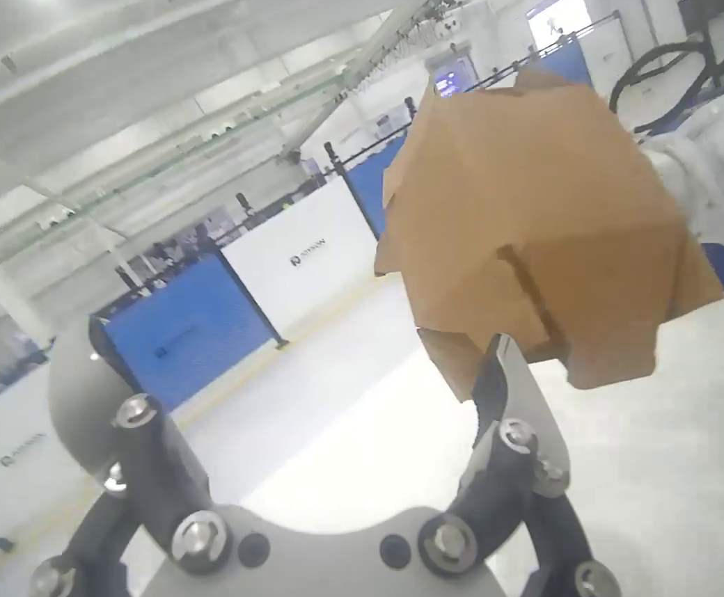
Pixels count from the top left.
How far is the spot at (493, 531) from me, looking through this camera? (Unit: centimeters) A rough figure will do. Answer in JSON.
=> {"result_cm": 6}
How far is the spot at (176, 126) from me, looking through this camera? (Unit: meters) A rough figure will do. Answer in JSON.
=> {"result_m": 4.91}
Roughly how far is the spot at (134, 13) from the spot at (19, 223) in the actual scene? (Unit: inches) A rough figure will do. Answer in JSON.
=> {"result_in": 117}
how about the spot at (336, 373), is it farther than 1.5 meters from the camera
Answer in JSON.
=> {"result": true}
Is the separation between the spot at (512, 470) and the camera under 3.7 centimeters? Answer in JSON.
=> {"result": false}
